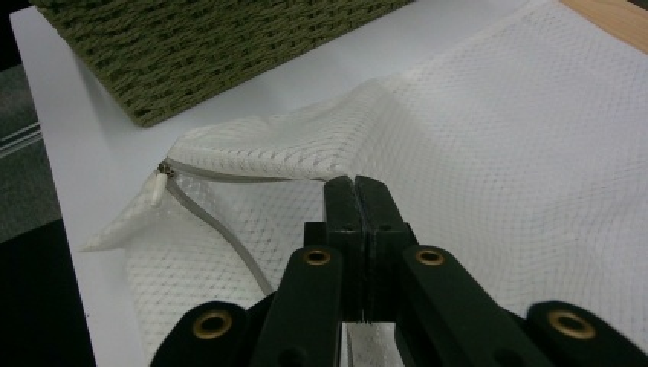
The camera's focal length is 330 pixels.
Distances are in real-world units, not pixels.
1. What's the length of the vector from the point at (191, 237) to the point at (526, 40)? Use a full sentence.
Between the point at (191, 237) and the point at (526, 40), the distance is 34.9 centimeters.
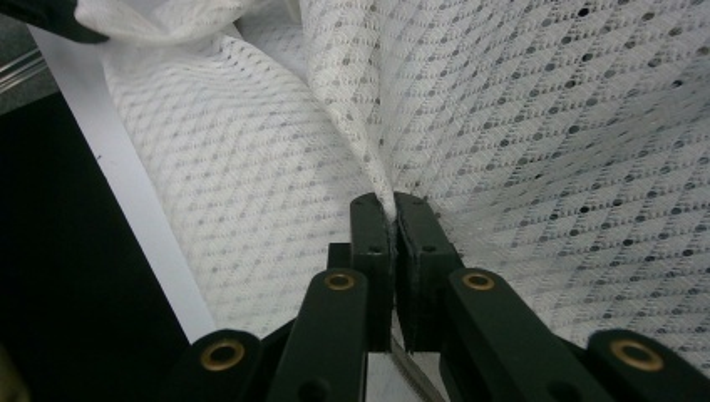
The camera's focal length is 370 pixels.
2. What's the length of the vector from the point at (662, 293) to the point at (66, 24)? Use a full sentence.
Between the point at (662, 293) and the point at (66, 24), the distance is 22.8 centimeters.
